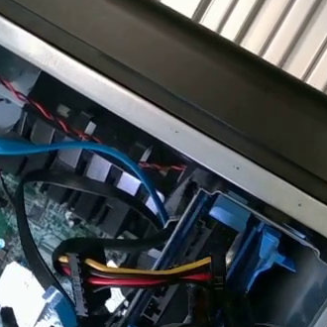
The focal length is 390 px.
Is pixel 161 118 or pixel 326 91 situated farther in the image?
pixel 326 91

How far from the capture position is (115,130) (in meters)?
0.227

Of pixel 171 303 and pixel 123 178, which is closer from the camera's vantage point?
pixel 171 303

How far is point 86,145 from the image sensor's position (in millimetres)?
207

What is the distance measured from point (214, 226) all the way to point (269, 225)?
34mm

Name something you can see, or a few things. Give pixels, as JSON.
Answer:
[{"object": "blue data cable", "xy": [19, 146]}]

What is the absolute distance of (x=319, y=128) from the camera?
14.5 centimetres

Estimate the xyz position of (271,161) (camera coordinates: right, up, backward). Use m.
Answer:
(0.042, 0.001, -0.149)

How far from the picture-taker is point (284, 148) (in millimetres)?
147

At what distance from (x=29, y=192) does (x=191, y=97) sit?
22.4 cm

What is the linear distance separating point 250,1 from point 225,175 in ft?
0.693

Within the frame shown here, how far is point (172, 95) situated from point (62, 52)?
0.050 meters

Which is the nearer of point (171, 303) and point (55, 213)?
point (171, 303)

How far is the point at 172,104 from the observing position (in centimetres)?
15.4

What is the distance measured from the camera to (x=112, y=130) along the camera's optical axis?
227 mm

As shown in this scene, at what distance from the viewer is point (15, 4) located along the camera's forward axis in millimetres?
163

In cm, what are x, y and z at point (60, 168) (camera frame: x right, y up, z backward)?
(-6.3, -0.3, -24.5)

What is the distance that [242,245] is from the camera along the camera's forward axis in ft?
0.653
